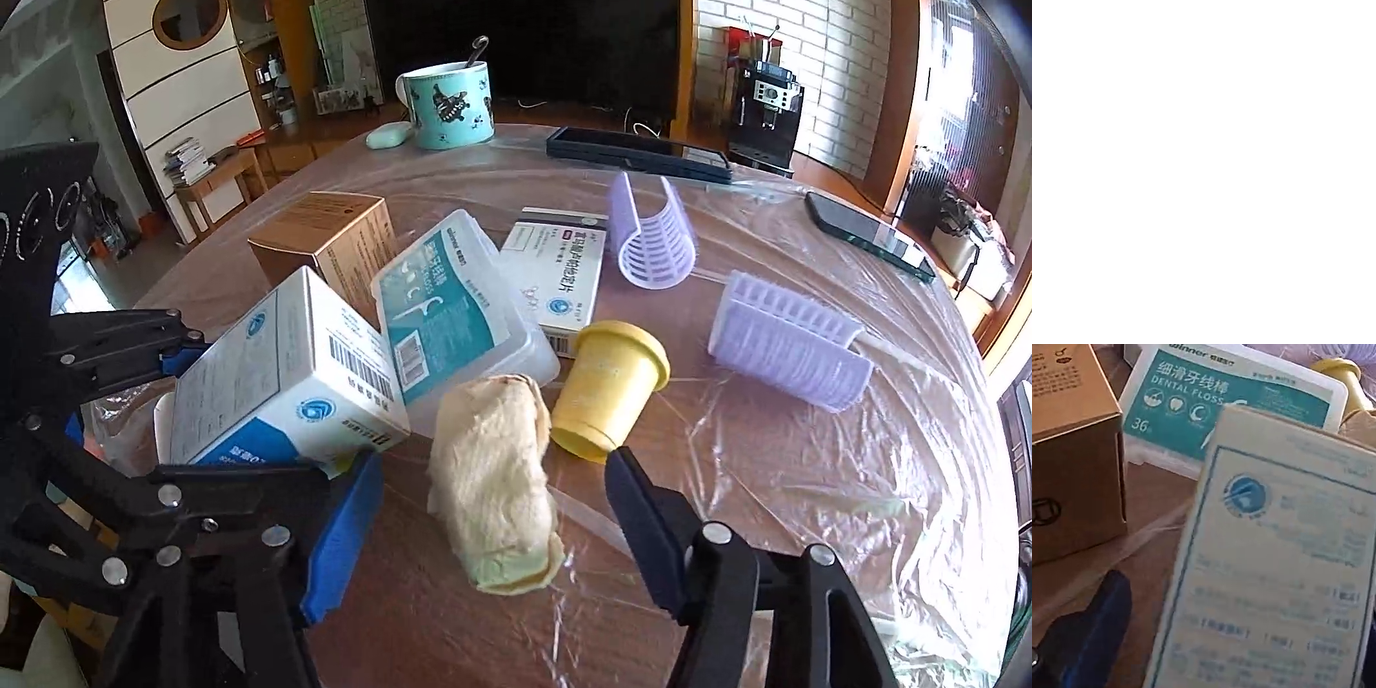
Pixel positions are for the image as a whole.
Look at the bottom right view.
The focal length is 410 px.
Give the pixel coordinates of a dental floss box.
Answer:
(1237, 394)

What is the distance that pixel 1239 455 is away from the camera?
89mm

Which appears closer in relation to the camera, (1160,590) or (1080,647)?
(1080,647)

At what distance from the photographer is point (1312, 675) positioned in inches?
2.92

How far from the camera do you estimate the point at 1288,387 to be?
0.141m

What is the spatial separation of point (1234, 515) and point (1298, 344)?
193mm

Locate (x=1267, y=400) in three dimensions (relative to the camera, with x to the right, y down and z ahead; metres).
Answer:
(0.023, -0.042, 0.140)

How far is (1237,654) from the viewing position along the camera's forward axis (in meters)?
0.075

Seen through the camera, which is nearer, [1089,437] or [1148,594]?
[1089,437]

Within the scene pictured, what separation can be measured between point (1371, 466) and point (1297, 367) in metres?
0.069

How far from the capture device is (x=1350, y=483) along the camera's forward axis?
0.089 meters

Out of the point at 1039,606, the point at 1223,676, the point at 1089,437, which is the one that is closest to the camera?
the point at 1223,676

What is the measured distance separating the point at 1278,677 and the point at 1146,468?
0.366 ft

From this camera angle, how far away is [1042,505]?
11.3 cm

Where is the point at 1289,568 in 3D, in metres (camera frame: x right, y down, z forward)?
(0.018, 0.011, 0.082)

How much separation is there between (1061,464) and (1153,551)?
5.2cm

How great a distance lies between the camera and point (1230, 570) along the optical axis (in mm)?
81

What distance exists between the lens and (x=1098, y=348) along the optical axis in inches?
8.21
